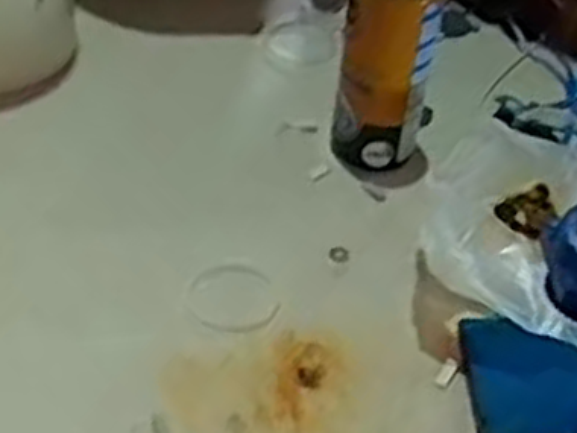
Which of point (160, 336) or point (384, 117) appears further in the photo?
point (384, 117)

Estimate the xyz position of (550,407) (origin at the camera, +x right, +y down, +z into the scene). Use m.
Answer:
(0.160, 0.117, 0.668)

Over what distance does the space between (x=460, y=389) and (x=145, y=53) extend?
16.41 inches

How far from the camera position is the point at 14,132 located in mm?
833

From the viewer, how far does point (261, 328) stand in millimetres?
727

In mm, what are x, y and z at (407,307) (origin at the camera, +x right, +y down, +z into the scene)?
(80, 61, 741)

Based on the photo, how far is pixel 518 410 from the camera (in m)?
0.667

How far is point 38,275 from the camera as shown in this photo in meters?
0.745

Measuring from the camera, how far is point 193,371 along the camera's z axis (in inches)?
27.45

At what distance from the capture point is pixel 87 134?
83.5 cm

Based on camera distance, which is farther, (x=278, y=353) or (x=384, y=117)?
(x=384, y=117)

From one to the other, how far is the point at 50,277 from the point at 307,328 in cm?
17.6

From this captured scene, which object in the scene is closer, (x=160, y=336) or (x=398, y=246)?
(x=160, y=336)

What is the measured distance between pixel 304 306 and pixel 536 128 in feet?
0.948

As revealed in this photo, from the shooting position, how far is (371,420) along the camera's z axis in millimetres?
678

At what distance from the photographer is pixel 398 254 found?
0.780m

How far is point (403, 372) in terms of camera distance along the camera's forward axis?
2.312 ft

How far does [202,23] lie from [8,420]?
573 mm

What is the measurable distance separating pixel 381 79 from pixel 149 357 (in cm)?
25.9

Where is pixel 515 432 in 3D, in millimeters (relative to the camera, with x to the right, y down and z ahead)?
(137, 130, 660)

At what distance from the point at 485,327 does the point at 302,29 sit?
38.4 cm
